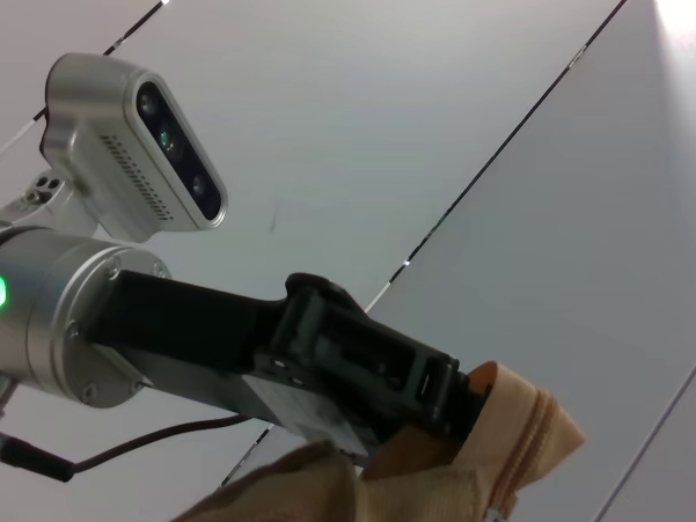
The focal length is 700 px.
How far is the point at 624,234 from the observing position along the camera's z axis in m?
0.69

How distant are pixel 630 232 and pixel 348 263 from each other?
33.3 centimetres

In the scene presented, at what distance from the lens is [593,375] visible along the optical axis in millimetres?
592

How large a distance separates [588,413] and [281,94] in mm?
468

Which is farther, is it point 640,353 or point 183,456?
point 183,456

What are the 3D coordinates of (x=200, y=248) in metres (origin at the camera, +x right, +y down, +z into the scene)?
(-0.163, -0.014, 0.779)

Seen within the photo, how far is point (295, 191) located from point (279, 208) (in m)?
0.03

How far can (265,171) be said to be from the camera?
31.48 inches

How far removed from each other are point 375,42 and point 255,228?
0.863ft

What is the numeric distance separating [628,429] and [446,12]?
0.56 m

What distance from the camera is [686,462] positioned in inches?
19.69

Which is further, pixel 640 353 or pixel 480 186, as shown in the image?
pixel 480 186

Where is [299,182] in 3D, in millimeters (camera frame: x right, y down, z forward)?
(-57, -92, 821)

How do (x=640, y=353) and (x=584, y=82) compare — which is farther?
(x=584, y=82)

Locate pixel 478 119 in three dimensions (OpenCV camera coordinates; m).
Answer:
(0.171, -0.185, 0.920)

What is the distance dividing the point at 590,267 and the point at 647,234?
0.199 ft

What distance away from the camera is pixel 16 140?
676 mm

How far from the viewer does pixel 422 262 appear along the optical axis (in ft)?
2.76

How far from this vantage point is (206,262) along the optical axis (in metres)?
0.79

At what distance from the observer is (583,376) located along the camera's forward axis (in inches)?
23.54

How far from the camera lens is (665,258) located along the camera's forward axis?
636mm
